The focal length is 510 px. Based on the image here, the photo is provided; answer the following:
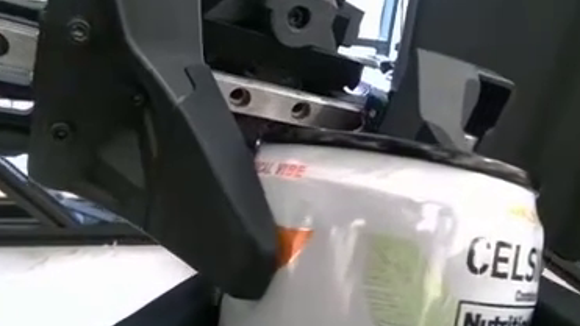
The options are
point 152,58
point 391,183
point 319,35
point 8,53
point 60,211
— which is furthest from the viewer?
point 60,211

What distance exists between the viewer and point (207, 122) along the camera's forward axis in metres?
0.09

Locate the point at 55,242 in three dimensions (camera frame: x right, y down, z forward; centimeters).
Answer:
(-21.6, 7.4, 47.2)

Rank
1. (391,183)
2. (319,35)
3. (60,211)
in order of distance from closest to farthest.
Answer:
(391,183) < (319,35) < (60,211)

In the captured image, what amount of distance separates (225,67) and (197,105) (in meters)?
0.06

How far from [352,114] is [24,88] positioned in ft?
0.30

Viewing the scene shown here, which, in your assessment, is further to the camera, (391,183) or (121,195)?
(121,195)

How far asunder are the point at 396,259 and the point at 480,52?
85.3 centimetres

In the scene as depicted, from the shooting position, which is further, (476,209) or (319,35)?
(319,35)

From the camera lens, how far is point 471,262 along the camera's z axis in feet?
0.22

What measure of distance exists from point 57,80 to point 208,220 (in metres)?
0.06

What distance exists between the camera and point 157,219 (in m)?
0.09

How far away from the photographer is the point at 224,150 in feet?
0.27

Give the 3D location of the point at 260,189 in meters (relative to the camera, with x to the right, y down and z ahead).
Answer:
(-0.004, 0.004, 0.078)

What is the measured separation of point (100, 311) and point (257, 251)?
36.4cm

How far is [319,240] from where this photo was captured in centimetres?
6.9

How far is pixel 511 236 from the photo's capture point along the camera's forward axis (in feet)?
0.23

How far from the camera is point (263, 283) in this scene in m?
0.07

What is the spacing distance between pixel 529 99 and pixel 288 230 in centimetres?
90.0

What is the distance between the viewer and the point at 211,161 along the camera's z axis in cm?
7.9

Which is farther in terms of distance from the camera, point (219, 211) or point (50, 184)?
point (50, 184)

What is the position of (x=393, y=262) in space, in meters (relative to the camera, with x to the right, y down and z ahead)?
(0.014, 0.013, 0.066)

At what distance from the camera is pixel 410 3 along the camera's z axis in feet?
2.69
